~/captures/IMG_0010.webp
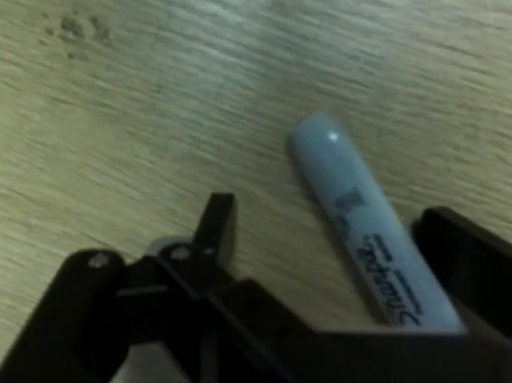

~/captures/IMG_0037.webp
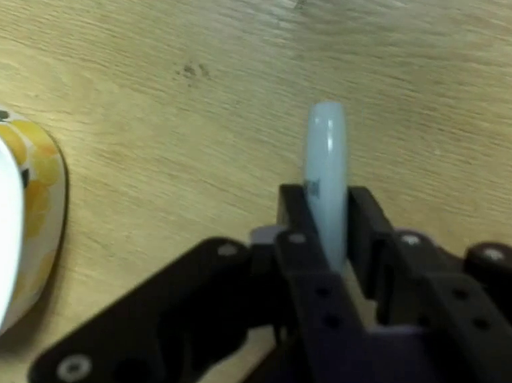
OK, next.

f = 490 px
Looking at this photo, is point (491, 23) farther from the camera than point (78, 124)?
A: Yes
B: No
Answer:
B
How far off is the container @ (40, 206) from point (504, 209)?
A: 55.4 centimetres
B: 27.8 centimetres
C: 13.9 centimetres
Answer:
B
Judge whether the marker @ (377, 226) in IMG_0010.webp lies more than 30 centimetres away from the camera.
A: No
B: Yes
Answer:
A
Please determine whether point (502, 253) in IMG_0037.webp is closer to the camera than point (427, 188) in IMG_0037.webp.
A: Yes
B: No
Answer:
A
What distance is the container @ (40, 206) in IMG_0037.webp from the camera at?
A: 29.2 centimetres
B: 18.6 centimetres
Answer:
A
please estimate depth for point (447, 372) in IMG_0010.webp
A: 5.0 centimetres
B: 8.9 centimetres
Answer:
B
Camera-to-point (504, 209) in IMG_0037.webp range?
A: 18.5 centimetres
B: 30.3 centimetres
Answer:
B
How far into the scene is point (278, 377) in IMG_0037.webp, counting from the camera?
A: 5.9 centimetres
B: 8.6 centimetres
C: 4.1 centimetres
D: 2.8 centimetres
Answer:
B
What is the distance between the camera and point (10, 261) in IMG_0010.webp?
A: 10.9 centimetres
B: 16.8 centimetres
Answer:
B
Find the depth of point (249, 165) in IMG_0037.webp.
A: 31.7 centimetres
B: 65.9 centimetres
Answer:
A
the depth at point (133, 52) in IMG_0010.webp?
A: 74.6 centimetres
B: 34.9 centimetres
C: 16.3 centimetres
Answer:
C
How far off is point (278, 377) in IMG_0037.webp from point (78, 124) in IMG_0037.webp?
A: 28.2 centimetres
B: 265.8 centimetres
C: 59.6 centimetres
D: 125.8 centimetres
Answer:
A
